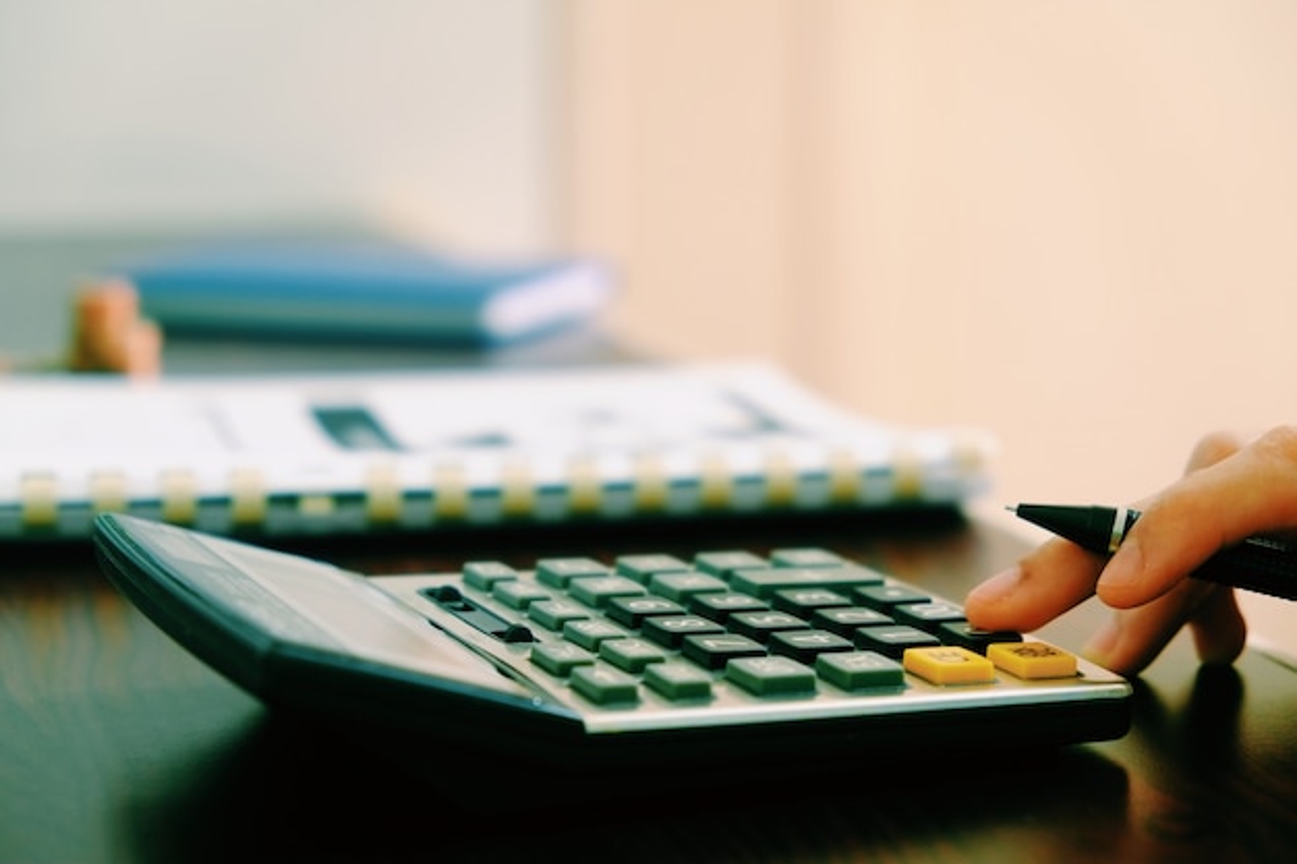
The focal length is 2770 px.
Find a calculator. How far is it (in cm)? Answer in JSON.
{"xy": [616, 655], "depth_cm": 47.2}
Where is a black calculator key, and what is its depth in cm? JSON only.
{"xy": [800, 579], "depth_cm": 54.0}
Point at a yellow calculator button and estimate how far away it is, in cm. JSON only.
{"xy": [949, 666], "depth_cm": 47.4}
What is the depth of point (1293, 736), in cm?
50.0
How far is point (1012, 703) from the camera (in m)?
0.469
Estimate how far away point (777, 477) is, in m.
0.689
